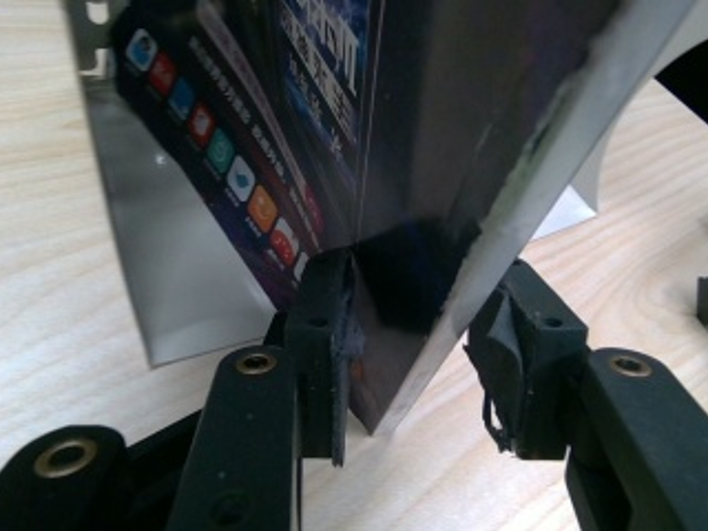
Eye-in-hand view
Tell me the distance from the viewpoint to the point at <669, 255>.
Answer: Roughly 256 mm.
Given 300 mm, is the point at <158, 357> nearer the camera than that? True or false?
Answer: True.
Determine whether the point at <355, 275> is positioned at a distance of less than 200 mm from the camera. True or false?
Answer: True.
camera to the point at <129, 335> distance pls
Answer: Roughly 151 mm.
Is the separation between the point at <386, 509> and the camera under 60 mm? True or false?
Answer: False.
